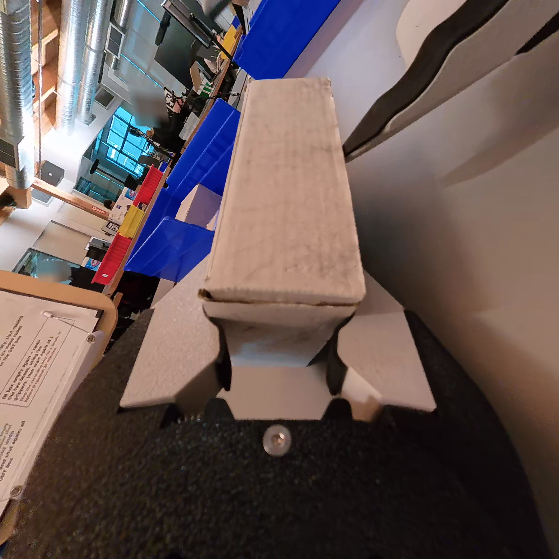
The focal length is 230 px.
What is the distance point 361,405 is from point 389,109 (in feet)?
0.36

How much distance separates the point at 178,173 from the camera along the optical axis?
481 mm

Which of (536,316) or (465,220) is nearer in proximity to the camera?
(536,316)

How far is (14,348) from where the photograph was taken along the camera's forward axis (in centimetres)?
35.1

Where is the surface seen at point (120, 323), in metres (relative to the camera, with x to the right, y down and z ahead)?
(-1.000, 0.276, 1.477)

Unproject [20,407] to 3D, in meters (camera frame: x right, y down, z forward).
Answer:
(-0.363, 0.179, 0.328)

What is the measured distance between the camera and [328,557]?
1.44 inches

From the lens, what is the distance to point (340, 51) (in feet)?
1.10

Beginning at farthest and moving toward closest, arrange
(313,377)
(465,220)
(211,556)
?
(313,377) → (465,220) → (211,556)

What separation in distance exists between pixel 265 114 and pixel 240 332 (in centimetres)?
11.1

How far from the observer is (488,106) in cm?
13.9

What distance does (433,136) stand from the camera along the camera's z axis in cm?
16.0

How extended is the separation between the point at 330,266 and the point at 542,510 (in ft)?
0.34

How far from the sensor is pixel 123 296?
167.2cm

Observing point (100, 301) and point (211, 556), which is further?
point (100, 301)

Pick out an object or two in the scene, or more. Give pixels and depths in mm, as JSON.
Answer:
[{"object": "closed white mailer box", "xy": [287, 187], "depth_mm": 95}, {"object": "white table", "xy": [332, 45], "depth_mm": 368}]

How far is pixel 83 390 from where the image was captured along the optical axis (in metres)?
0.06

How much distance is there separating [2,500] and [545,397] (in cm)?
54.3
